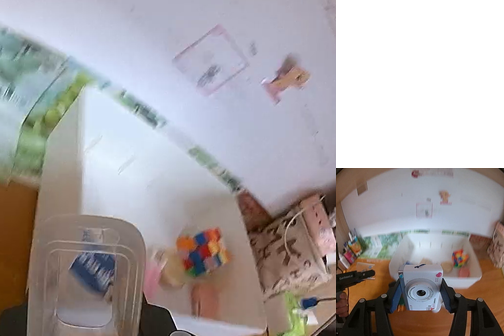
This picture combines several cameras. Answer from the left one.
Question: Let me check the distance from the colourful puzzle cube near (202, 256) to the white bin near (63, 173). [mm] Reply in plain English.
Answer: Measured in 3D, the distance from the colourful puzzle cube near (202, 256) to the white bin near (63, 173) is 239 millimetres.

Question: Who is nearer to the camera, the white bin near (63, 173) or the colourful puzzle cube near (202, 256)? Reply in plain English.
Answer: Of the two, the white bin near (63, 173) and the colourful puzzle cube near (202, 256), the one nearest the camera is the white bin.

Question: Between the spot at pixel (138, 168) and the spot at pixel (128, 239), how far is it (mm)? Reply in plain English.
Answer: The spot at pixel (138, 168) lies at a distance from the spot at pixel (128, 239) of about 343 millimetres.

